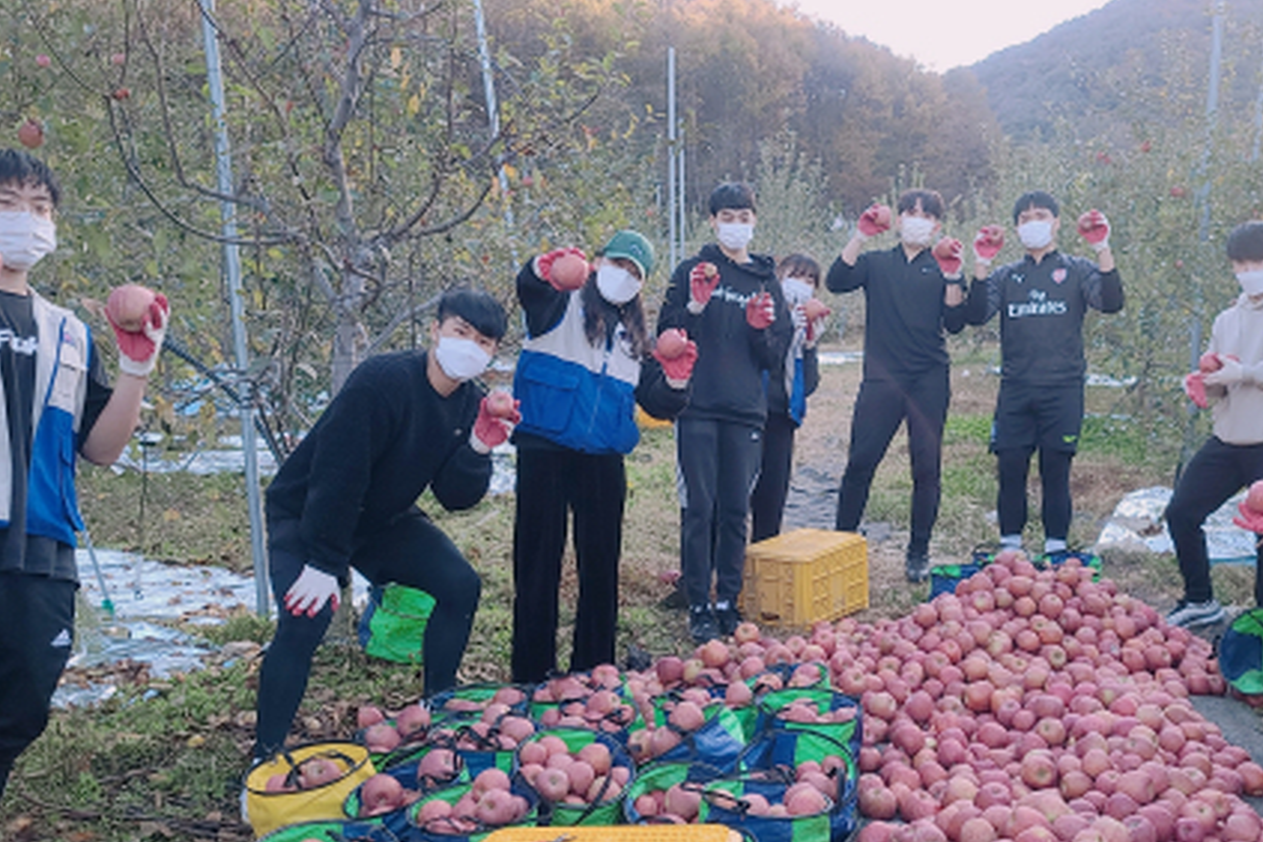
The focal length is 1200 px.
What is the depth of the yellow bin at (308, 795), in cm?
338.9
